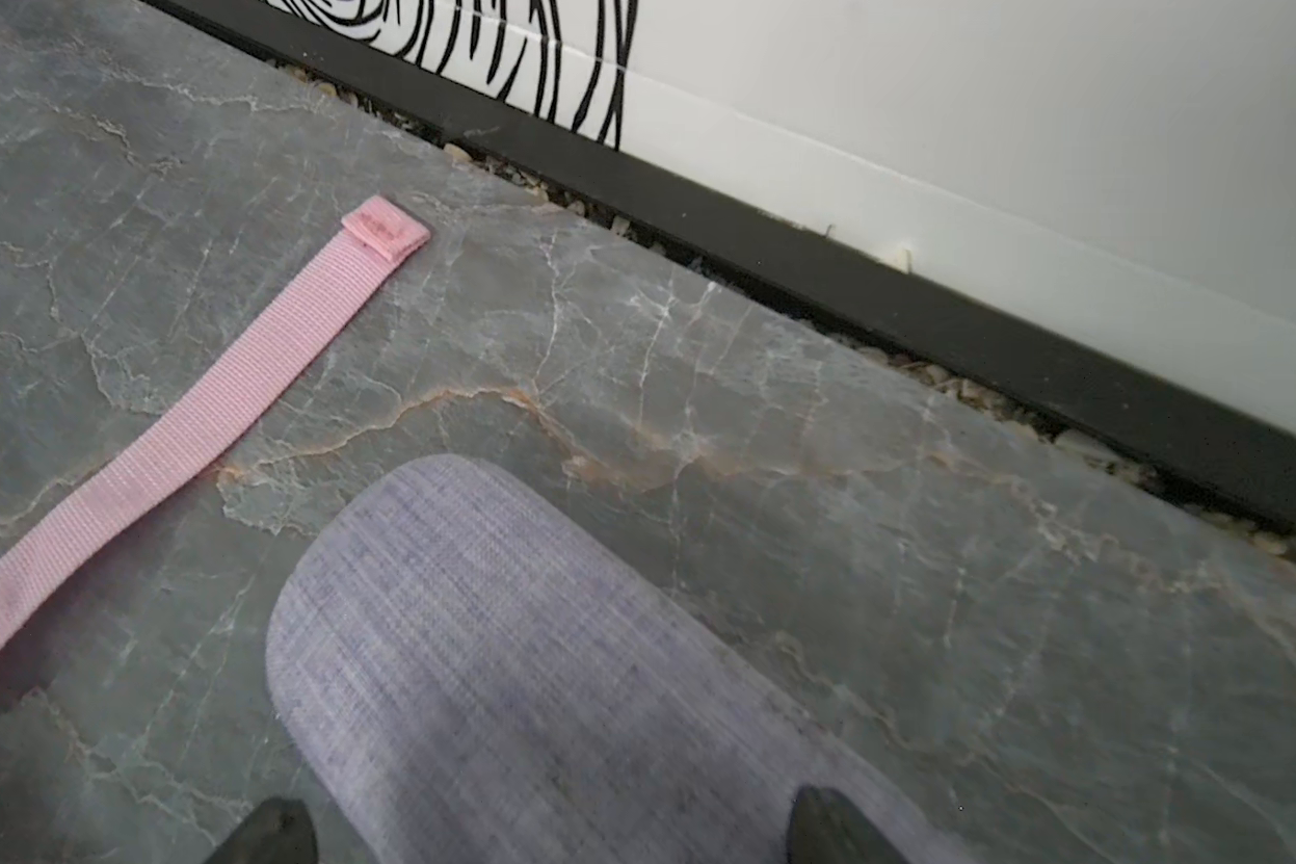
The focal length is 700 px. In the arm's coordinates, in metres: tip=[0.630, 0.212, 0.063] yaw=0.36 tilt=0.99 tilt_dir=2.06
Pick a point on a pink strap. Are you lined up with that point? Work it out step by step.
Pink strap: pixel (175, 446)
Where the gripper would land, going straight down: (585, 831)
Offset right in the image ~ -0.113 m
Offset up in the image ~ 0.089 m
Image right, in the arm's axes = (cos(yaw), sin(yaw)) = (cos(0.36), sin(0.36)) = (0.936, 0.352)
Image up, in the arm's axes = (-sin(yaw), cos(yaw)) = (-0.352, 0.936)
Move = offset right * image right + offset up * image up = -0.113 * (0.936, 0.352) + 0.089 * (-0.352, 0.936) = (-0.137, 0.044) m
New position = tip + move = (0.630, 0.212) + (-0.137, 0.044) = (0.493, 0.256) m
Length of the move = sqrt((-0.137)**2 + 0.044**2) = 0.144 m
Lined up (within 0.02 m)? 0.144 >= 0.02, so no
